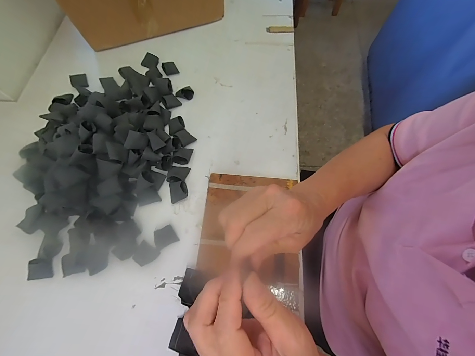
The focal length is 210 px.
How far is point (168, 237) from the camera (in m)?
0.388
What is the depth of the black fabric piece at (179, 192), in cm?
40.6
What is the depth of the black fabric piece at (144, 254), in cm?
37.6
